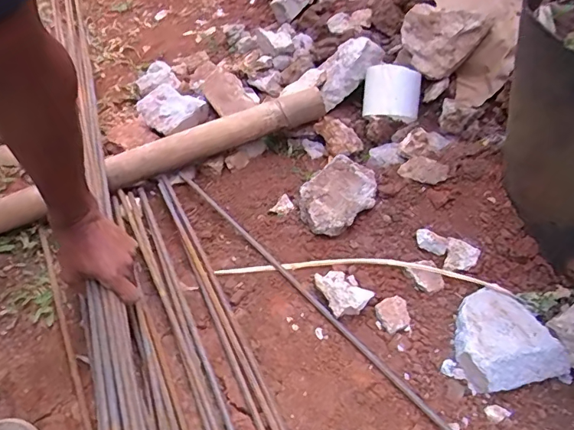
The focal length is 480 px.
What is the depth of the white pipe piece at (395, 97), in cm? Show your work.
Edges: (363, 93), (420, 93)
Actual span ≈ 8.7 cm
Span in the image = 420 − 363 = 57 px
Distance from the camera = focal length × actual span / span in the image = 480 × 8.7 / 57 = 73.3 cm
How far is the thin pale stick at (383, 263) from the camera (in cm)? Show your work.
Edges: (213, 272), (515, 296)
Actual span ≈ 38.0 cm
Span in the image = √((515 − 213)² + (296 − 272)²) = 303 px
Distance from the camera = focal length × actual span / span in the image = 480 × 38.0 / 303 = 60.2 cm
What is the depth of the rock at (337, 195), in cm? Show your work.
Edges: (306, 224), (371, 169)
Actual span ≈ 11.6 cm
Span in the image = √((371 − 306)² + (224 − 169)²) = 85 px
Distance from the camera = focal length × actual span / span in the image = 480 × 11.6 / 85 = 65.5 cm
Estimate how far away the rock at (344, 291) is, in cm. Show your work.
Edges: (315, 273), (361, 311)
Actual span ≈ 7.0 cm
Span in the image = √((361 − 315)² + (311 − 273)²) = 60 px
Distance from the camera = focal length × actual span / span in the image = 480 × 7.0 / 60 = 56.0 cm
